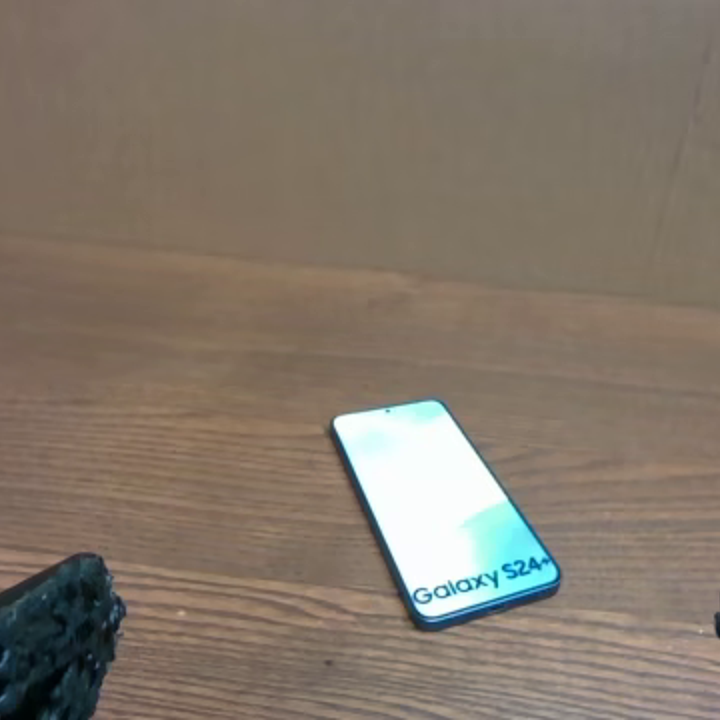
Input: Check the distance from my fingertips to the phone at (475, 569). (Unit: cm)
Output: 22.2
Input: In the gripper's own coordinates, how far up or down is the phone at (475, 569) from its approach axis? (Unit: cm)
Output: 15.1 down
